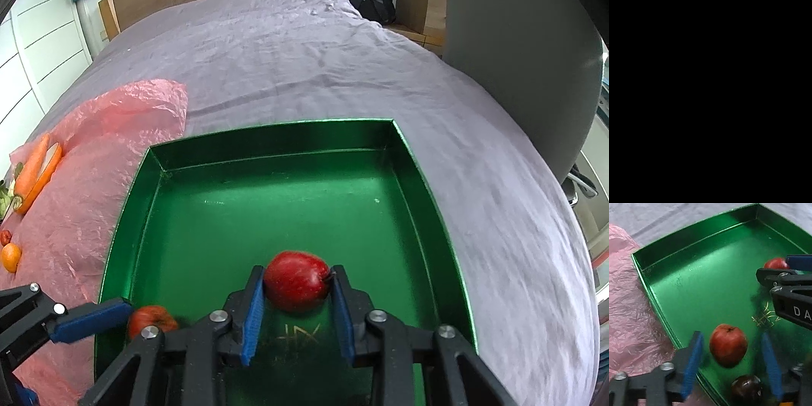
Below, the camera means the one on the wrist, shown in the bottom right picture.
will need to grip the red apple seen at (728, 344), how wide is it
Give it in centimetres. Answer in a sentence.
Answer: The physical width of the red apple seen at (728, 344) comes out to 3.2 centimetres.
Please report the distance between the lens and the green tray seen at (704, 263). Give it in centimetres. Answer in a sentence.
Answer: Relative to the camera, the green tray seen at (704, 263) sits at a depth of 20.3 centimetres.
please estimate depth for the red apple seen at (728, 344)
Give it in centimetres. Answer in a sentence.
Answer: The red apple seen at (728, 344) lies at roughly 12.3 centimetres from the camera.
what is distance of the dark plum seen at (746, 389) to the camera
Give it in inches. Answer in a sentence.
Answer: The z-distance from the camera to the dark plum seen at (746, 389) is 4.2 inches.
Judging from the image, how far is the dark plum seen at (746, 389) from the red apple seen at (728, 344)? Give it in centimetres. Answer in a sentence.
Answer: The straight-line distance between the dark plum seen at (746, 389) and the red apple seen at (728, 344) is 3.8 centimetres.
